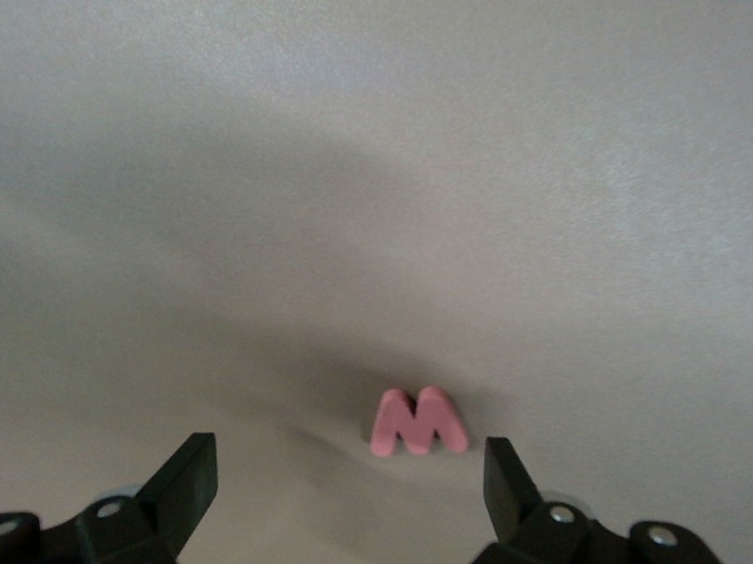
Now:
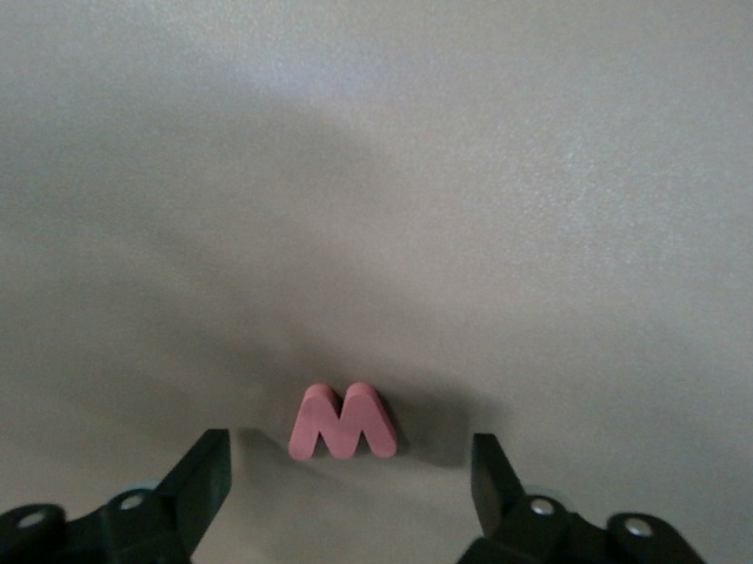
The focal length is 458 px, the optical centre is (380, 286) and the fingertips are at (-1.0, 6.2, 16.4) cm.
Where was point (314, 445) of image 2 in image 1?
[393, 443]
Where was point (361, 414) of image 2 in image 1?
[434, 414]
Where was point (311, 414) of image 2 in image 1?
[389, 415]
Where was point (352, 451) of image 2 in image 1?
[427, 448]
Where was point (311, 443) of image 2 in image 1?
[390, 441]
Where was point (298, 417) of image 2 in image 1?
[377, 419]
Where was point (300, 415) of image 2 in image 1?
[379, 416]
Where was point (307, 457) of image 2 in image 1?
[388, 454]
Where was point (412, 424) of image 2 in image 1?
[476, 423]
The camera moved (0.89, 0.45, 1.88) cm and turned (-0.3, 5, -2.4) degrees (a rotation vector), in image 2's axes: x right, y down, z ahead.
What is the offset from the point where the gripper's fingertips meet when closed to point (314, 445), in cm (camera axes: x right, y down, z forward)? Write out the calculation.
Match in image 1: (393, 443)
Lens distortion: small
With the camera's turn undone = (393, 443) rotated by (0.3, -5, 2.4) degrees = (346, 440)
Parallax in x = 346 - 314 = 32 px
Pixels from centre = 346 - 380 = -34 px
Depth = (focal length * move right - pixels from centre * move ahead) / parallax = (458 * 0.89 - (-34) * 1.88) / 32 = (407.62 - (-63.92)) / 32 = 471.54 / 32 = 14.7 cm
Right of the camera = (x - centre x) * depth / focal length = (314 - 380) * 14.7 / 458 = -2.1 cm
Down from the camera = (y - centre y) * depth / focal length = (445 - 286) * 14.7 / 458 = 5.1 cm
From the fingertips = (right, down, depth) - fingertips = (-2.1, 5.1, 14.7) - (-1.0, 6.2, 16.4) = (-1.1, -1.1, -1.7) cm
Would closing now pinch that exact spot? maybe
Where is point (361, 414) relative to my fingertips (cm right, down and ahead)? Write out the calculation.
Match in image 1: (434, 414)
Lens distortion: small
With the camera's turn undone = (434, 414) rotated by (0.3, -5, 2.4) degrees = (388, 412)
Parallax in x = 388 - 361 = 27 px
Pixels from centre = 388 - 380 = 8 px
Depth = (focal length * move right - pixels from centre * move ahead) / parallax = (458 * 0.89 - 8 * 1.88) / 27 = (407.62 - 15.04) / 27 = 392.58 / 27 = 14.5 cm
Right of the camera = (x - centre x) * depth / focal length = (361 - 380) * 14.5 / 458 = -0.6 cm
Down from the camera = (y - centre y) * depth / focal length = (414 - 286) * 14.5 / 458 = 4.1 cm
From the fingertips = (right, down, depth) - fingertips = (-0.6, 4.1, 14.5) - (-1.0, 6.2, 16.4) = (0.4, -2.1, -1.9) cm
Would closing now pinch that exact spot? no
